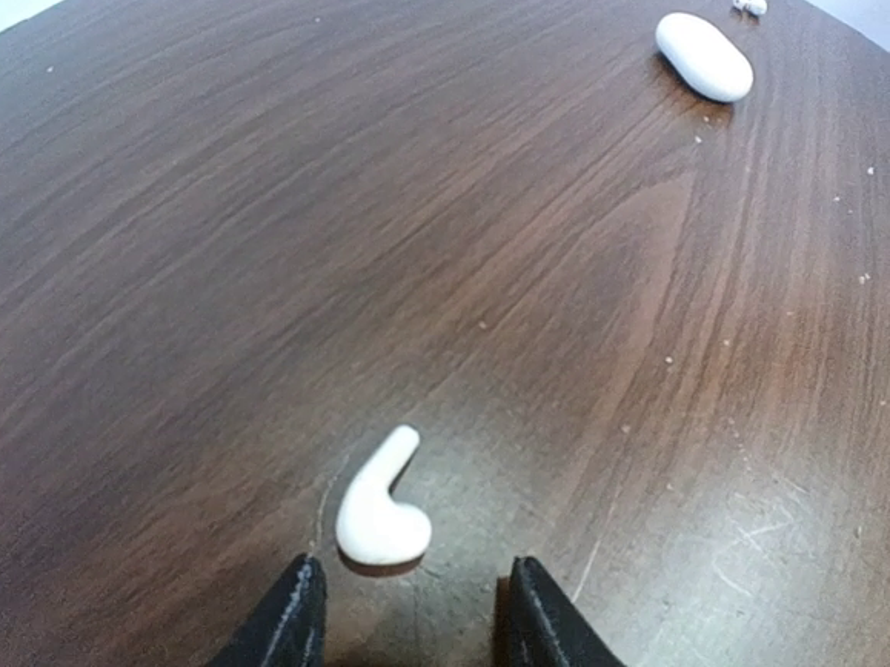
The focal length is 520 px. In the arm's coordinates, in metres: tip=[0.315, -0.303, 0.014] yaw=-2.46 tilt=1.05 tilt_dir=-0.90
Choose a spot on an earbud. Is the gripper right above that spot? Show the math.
Earbud: pixel (378, 529)
Spot straight below the gripper: (415, 584)
Offset right in the image ≈ -0.008 m
Offset up in the image ≈ 0.011 m
Image right, in the arm's axes = (cos(yaw), sin(yaw)) = (cos(-2.46), sin(-2.46)) = (-0.777, -0.630)
Image up, in the arm's axes = (-sin(yaw), cos(yaw)) = (0.630, -0.777)
Move = offset right × image right + offset up × image up = -0.008 × (-0.777, -0.630) + 0.011 × (0.630, -0.777) = (0.013, -0.004) m
New position = tip + move = (0.315, -0.303) + (0.013, -0.004) = (0.328, -0.307) m
Length of the move = √(0.013² + (-0.004)²) = 0.014 m
Lined up (within 0.02 m)? 0.014 < 0.02, so yes
